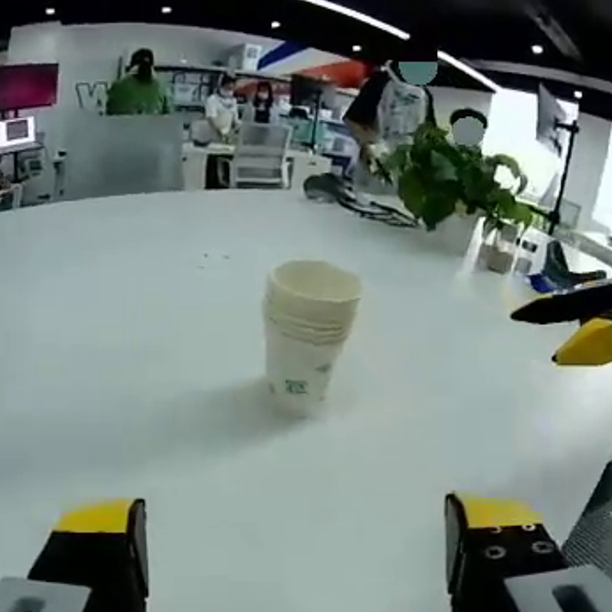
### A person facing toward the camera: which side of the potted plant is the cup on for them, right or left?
Right

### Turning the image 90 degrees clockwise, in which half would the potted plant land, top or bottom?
Bottom

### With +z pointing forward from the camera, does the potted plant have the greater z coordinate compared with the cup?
Yes

